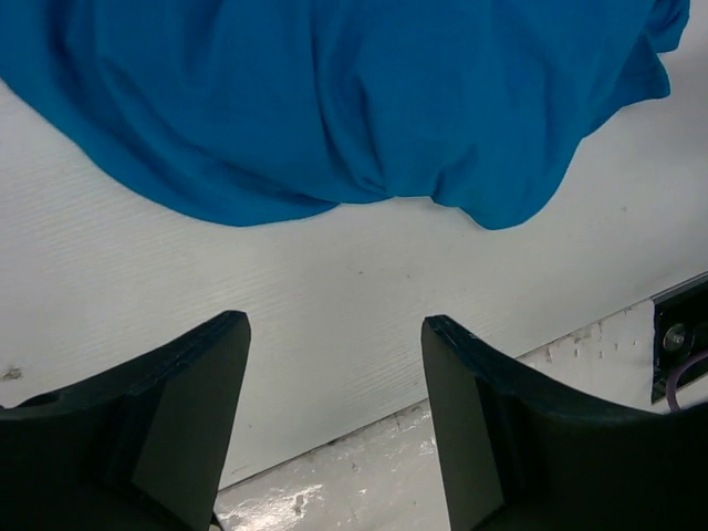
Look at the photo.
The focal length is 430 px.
Operator: Report the distance the cloth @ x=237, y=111 lies ahead of the fingertips along the gripper's heading. Measure in inches. Tell me briefly.
Robot: Still 3.8 inches.
